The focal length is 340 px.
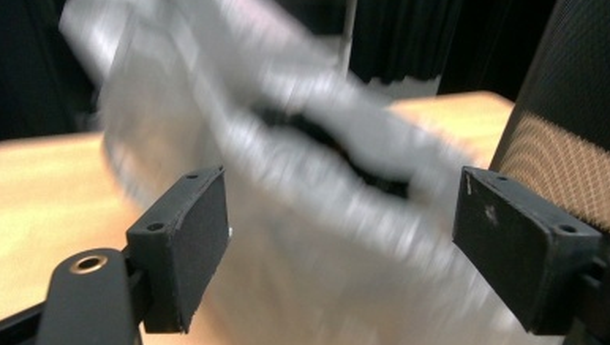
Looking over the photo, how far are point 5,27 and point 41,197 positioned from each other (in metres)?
1.08

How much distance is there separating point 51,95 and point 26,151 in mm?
1036

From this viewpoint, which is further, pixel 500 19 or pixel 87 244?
pixel 500 19

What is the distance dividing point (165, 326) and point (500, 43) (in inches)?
63.13

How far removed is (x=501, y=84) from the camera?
146.5 centimetres

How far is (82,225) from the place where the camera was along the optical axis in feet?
1.03

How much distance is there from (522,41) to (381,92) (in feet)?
3.43

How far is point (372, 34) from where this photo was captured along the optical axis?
7.252ft

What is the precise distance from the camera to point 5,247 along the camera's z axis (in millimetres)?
287

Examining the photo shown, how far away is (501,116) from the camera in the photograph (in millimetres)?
588

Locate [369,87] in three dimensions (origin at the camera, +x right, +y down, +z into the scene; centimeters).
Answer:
(44.5, -58.9, 238.3)

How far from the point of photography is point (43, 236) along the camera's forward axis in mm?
299

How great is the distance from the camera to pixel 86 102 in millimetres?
1608

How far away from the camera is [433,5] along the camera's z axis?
224.6 cm

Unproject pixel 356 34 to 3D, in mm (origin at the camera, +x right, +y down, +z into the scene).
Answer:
(327, -881, 2174)

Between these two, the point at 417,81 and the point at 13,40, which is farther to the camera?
the point at 417,81

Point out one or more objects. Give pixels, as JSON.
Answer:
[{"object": "basket wall", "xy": [588, 122]}, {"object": "blurred bag", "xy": [304, 185]}]
